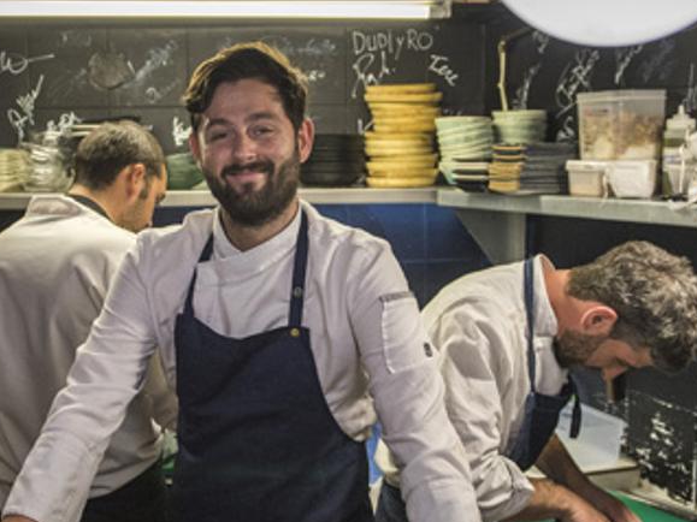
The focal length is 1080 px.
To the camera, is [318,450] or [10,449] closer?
[318,450]

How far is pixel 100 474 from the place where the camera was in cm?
276

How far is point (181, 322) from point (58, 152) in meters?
1.88

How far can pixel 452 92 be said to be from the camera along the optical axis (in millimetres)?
4367

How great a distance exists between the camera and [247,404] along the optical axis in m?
2.10

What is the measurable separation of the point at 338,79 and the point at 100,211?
1.48m

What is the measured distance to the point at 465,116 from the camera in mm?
4087

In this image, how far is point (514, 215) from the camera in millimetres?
4001

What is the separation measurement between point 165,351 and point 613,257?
3.42 ft

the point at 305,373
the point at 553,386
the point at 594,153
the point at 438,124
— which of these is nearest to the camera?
the point at 305,373

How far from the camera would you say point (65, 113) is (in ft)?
13.7

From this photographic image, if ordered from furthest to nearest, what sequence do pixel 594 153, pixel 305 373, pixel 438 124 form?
pixel 438 124
pixel 594 153
pixel 305 373

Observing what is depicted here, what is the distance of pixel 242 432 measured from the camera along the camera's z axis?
2.13 meters

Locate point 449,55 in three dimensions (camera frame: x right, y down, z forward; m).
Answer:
(0.40, -0.81, 4.34)

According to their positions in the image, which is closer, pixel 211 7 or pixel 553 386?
pixel 553 386

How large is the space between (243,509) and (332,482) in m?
0.19

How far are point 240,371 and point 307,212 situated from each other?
346 mm

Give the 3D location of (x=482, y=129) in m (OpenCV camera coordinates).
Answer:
(0.44, -0.44, 3.67)

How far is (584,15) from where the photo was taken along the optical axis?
4.72 ft

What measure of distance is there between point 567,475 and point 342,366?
96 cm

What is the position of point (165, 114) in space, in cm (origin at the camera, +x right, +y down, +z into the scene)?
(-71, -57, 418)

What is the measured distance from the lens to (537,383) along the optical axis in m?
2.47

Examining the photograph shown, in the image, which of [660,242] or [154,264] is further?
[660,242]
